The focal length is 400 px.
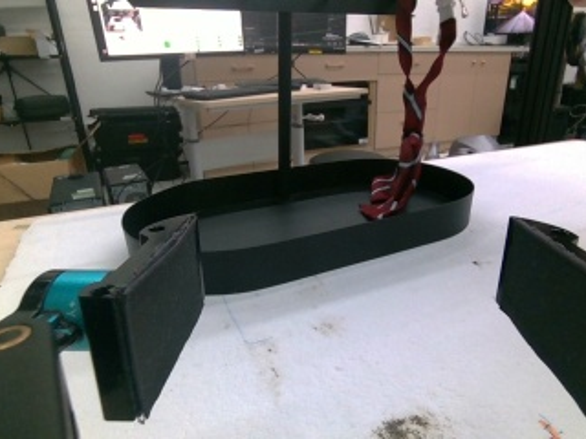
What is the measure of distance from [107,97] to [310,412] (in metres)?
3.16

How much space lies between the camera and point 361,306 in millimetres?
237

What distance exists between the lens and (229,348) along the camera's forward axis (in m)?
0.21

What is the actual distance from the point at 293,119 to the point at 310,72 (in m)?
0.77

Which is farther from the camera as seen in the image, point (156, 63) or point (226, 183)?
point (156, 63)

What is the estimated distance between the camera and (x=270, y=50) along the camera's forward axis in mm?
1919

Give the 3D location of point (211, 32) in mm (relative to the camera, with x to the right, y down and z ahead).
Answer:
(-343, -798, 1701)

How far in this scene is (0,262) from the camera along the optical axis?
352 mm

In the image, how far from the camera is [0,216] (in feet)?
7.25

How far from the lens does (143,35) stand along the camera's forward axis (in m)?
1.55

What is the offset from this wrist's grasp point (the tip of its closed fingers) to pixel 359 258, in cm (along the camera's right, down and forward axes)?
(3.3, 2.1, 17.1)

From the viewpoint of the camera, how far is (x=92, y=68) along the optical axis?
109.94 inches

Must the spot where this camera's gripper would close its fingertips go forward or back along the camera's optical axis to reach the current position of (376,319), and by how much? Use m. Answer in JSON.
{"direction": "forward", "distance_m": 0.112}

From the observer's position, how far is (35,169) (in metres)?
2.20

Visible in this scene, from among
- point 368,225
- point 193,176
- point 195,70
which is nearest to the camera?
point 368,225

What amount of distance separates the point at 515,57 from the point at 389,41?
1.07 m

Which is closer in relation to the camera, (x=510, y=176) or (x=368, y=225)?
(x=368, y=225)

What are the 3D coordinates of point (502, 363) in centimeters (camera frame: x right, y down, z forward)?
(10.2, 7.0, 18.8)

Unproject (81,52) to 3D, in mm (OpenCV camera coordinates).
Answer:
(-1427, -1135, 2743)

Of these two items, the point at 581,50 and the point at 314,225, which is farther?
the point at 581,50

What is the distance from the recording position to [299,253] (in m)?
0.26

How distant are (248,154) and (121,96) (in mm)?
1137

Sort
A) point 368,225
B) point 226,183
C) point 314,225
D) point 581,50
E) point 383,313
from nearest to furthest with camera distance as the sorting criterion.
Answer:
point 383,313 < point 368,225 < point 314,225 < point 226,183 < point 581,50

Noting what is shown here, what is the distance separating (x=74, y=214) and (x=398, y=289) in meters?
0.33

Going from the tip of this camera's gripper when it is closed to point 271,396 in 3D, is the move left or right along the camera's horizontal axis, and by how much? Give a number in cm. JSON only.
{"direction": "left", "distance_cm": 2.4}

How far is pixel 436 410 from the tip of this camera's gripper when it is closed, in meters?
0.10

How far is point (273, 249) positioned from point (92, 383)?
4.63 inches
